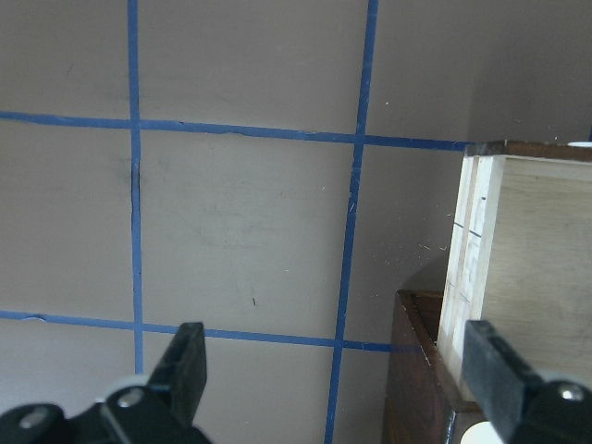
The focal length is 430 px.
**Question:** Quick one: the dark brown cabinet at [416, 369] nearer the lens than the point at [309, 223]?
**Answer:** yes

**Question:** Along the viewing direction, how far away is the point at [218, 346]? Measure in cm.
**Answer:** Close to 51.7 cm.

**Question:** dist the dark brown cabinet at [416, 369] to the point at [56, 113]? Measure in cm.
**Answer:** Straight line: 44.9 cm.

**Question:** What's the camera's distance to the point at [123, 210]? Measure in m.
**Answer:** It's roughly 0.485 m from the lens.

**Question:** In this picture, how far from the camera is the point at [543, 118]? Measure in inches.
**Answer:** The depth is 17.4 in.

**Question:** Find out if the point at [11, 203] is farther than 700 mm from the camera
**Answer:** no

